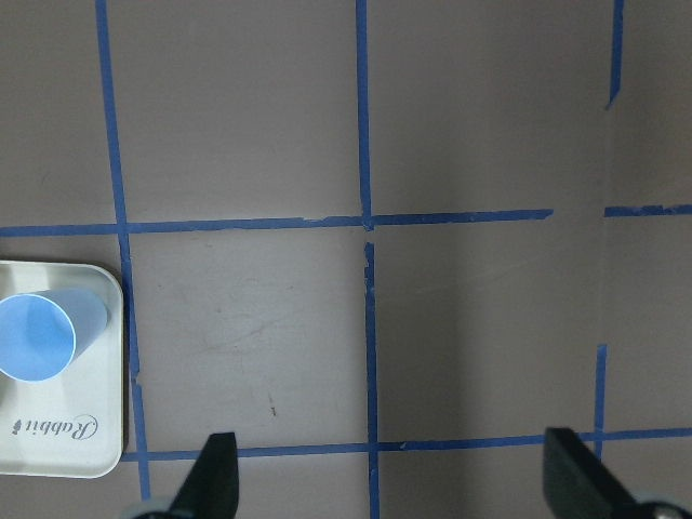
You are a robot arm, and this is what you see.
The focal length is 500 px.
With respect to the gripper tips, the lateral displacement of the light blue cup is 308mm to the left.
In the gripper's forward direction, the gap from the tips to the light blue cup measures 323mm.
